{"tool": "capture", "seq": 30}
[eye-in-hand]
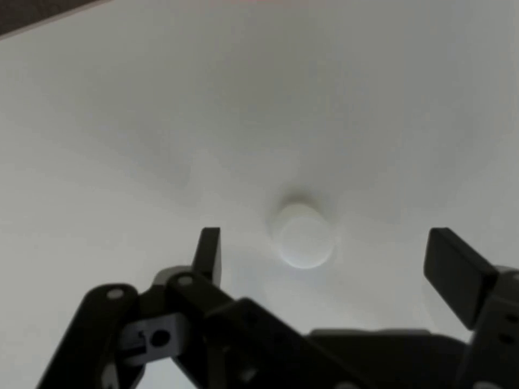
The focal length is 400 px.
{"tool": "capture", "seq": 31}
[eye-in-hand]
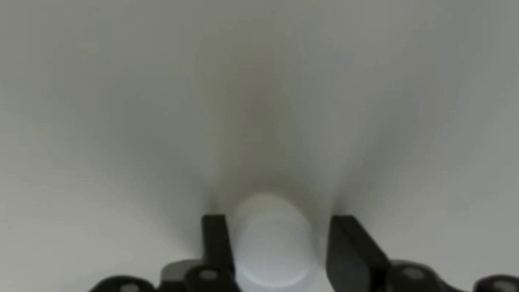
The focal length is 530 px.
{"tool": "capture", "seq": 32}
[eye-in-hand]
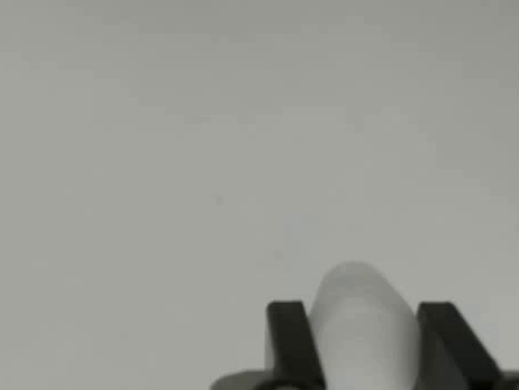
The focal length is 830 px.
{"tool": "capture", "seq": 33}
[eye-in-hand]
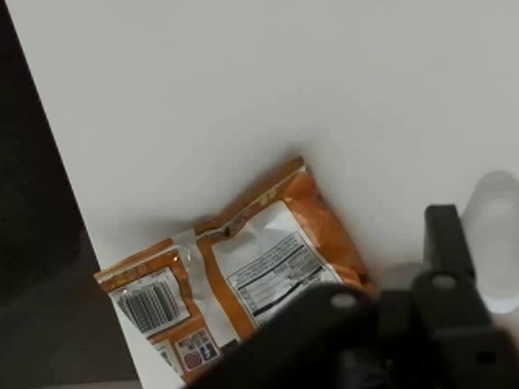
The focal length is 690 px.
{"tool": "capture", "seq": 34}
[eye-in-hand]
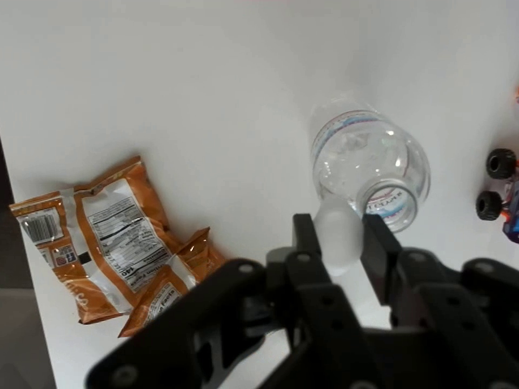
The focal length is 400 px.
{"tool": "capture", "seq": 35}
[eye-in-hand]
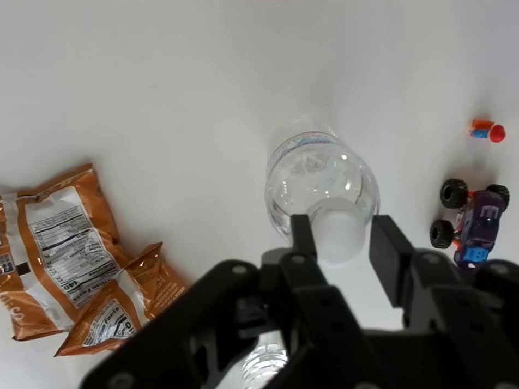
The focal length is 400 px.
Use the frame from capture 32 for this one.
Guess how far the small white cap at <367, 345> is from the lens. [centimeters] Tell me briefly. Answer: Its depth is about 16.4 centimeters.
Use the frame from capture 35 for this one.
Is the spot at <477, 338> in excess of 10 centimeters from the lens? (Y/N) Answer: N
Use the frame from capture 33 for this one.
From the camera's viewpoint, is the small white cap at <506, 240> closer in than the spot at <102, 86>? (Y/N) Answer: Y
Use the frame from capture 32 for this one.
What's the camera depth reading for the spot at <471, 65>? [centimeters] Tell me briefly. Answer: It's 23.6 centimeters away.
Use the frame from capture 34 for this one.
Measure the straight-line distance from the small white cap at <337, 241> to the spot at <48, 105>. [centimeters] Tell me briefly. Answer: Somewhere around 31.5 centimeters.
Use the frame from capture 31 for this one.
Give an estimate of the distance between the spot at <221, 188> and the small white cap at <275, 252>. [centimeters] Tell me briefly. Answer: My estimate is 2.6 centimeters.
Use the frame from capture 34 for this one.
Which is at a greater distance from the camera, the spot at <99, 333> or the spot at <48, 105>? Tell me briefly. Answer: The spot at <99, 333>, I'd say.
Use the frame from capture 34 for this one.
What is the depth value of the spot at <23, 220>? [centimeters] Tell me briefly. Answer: That's 36.2 centimeters.
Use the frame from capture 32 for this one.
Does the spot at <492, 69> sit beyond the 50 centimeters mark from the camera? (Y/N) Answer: N
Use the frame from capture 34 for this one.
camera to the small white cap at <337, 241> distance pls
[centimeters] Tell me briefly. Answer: Estimated at 16.5 centimeters.
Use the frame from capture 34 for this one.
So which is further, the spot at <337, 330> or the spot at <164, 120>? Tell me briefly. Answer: The spot at <164, 120> is the more distant one.
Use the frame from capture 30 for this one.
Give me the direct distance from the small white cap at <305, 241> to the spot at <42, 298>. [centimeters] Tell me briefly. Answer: 12.8 centimeters or so.
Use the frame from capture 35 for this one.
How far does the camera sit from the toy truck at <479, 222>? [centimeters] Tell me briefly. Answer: 33.3 centimeters, roughly.
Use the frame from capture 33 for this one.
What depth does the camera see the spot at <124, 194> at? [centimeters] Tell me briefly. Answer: Estimated at 38.9 centimeters.
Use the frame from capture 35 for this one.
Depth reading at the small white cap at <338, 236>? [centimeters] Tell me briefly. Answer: Estimated at 16.7 centimeters.
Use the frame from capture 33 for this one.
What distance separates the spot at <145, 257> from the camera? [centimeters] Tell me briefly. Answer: 37.3 centimeters.
